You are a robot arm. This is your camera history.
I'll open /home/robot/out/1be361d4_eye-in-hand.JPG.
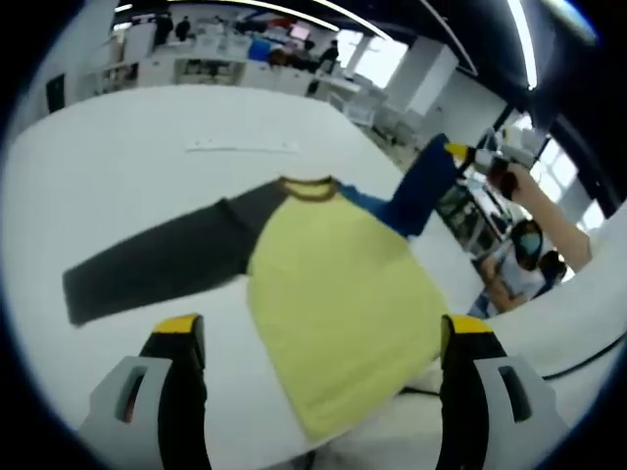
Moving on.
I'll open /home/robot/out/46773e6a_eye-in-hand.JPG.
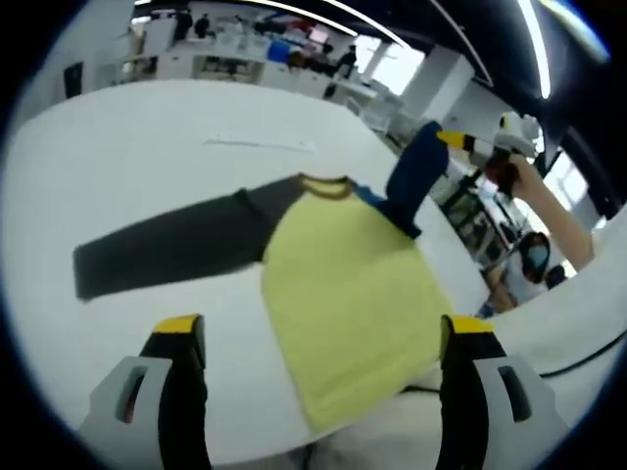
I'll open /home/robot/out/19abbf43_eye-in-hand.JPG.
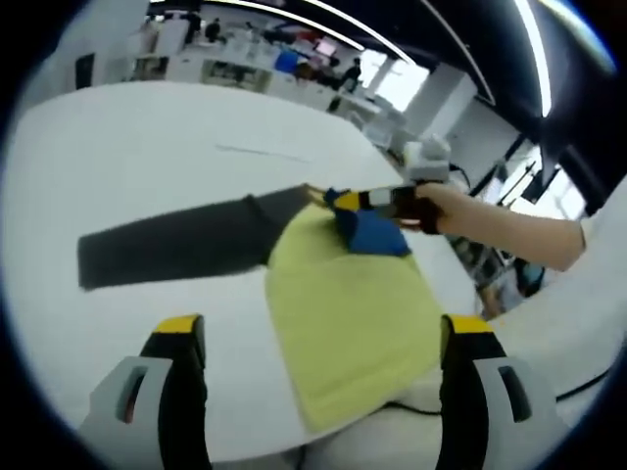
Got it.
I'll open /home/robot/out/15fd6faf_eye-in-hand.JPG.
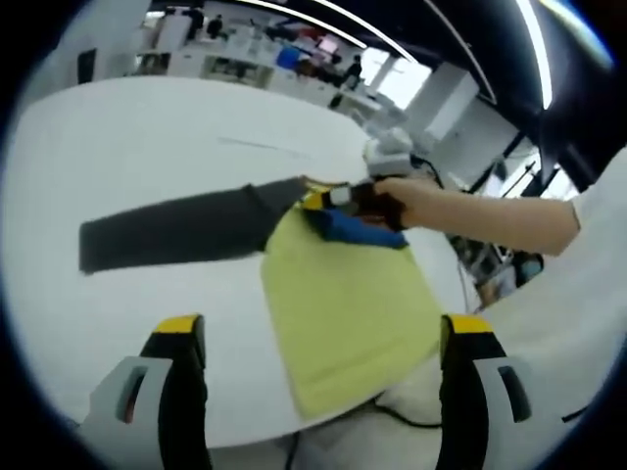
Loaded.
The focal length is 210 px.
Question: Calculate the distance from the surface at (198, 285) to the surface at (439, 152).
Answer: about 212.8 inches

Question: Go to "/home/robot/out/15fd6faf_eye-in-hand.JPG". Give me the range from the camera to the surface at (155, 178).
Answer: about 10.8 inches

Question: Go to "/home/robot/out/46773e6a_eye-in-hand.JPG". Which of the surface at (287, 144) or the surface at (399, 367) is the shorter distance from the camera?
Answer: the surface at (399, 367)

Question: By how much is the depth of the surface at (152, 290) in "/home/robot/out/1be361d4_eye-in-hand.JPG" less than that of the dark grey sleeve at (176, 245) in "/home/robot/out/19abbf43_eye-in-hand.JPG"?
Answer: 1.9 inches

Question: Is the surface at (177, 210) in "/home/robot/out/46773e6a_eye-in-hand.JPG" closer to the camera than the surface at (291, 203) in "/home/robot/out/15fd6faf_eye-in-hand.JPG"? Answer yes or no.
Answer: yes

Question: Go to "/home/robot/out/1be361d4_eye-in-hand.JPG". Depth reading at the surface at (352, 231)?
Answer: about 16.0 inches

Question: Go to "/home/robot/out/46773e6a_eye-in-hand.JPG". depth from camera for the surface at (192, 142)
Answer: about 14.8 inches

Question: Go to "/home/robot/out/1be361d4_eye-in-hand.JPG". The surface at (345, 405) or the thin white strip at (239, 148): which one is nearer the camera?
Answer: the surface at (345, 405)

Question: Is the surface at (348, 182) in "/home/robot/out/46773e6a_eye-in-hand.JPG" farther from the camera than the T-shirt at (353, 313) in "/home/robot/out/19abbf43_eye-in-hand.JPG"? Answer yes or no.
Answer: yes

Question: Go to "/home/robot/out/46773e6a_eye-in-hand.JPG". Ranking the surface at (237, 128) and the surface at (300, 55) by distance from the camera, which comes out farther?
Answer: the surface at (300, 55)

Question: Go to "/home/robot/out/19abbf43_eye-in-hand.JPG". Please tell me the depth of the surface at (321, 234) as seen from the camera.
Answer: about 15.2 inches

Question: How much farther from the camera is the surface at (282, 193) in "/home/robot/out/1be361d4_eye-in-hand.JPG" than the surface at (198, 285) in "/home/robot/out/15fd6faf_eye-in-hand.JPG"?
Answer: 6.9 inches

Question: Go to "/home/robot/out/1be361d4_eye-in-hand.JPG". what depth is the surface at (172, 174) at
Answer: about 12.3 inches

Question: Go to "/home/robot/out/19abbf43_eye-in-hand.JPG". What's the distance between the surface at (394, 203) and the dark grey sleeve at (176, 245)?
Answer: about 12.3 inches

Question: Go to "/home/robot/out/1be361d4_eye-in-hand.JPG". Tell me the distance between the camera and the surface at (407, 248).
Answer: about 17.6 inches

